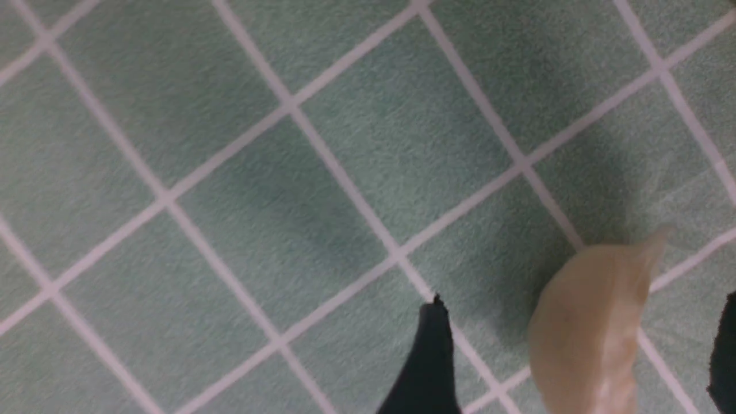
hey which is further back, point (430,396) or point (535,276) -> Point (535,276).
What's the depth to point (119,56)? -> 13.5 centimeters.
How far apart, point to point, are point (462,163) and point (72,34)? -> 10.6 centimeters.
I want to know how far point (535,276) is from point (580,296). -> 2.1 centimeters.
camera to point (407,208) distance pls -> 14.1 centimeters.
